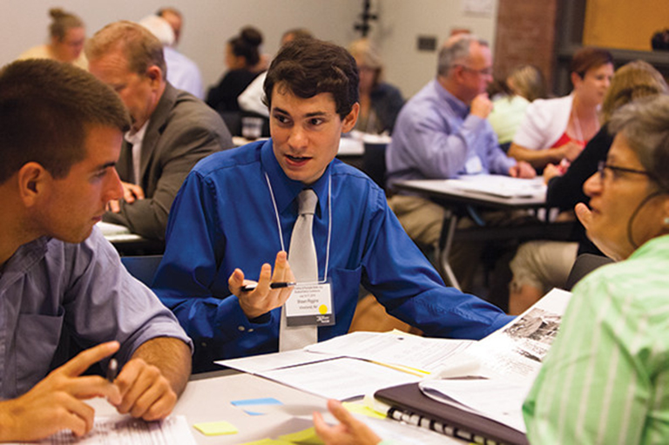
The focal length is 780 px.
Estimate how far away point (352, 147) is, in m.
5.85
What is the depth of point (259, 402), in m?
1.43
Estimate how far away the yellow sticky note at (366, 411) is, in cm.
134.6
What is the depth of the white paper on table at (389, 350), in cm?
167.2
